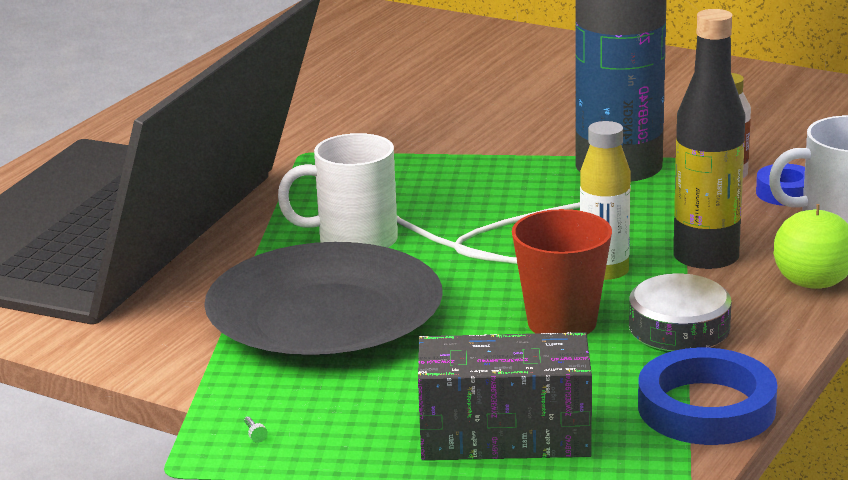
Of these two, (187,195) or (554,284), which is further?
(187,195)

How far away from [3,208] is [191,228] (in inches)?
8.22

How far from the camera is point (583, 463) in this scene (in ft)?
4.687

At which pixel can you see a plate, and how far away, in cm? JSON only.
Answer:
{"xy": [323, 298], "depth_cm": 167.1}

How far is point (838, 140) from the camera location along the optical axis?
1.801m

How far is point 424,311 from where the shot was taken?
1.612 meters

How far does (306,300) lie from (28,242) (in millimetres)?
293

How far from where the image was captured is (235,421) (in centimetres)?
150.0

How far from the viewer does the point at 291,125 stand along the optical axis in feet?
6.690

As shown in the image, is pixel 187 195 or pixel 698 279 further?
pixel 187 195

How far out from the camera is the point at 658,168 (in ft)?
6.212

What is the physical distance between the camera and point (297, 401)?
1524 millimetres

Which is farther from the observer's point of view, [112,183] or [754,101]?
[754,101]

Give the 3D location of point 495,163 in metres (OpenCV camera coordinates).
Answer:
(0.073, -0.078, 1.929)

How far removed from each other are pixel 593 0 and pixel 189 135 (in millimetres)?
421

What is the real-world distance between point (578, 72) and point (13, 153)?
2.208 metres

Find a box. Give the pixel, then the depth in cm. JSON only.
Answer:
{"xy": [505, 396], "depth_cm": 141.3}

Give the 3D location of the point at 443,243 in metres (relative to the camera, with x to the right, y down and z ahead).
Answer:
(0.018, 0.003, 1.763)

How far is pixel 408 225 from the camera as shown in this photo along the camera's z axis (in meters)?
1.796
